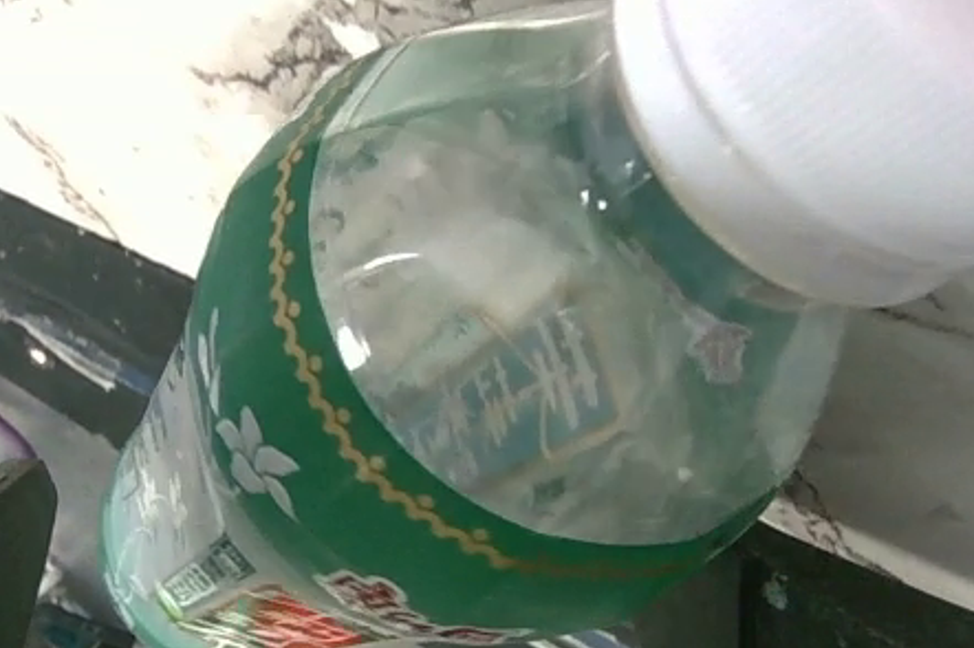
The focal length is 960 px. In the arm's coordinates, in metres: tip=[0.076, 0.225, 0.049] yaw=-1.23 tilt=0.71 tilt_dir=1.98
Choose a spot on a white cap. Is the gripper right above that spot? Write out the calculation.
White cap: at (928, 34)
Going straight down, the gripper lands at: (324, 476)
Gap right in the picture ≈ 0.048 m
Gap up in the picture ≈ 0.099 m
Picture right, in the arm's axes = (cos(yaw), sin(yaw)) = (cos(-1.23), sin(-1.23)) = (0.334, -0.942)
Picture up, in the arm's axes = (-sin(yaw), cos(yaw)) = (0.942, 0.334)
Move = gap right × picture right + gap up × picture up = 0.048 × (0.334, -0.942) + 0.099 × (0.942, 0.334) = (0.109, -0.012) m
Goal = tip + move = (0.076, 0.225) + (0.109, -0.012) = (0.185, 0.213) m
Length of the move = √(0.109² + (-0.012)²) = 0.110 m
Lined up (within 0.02 m)? 0.110 ≥ 0.02, so no
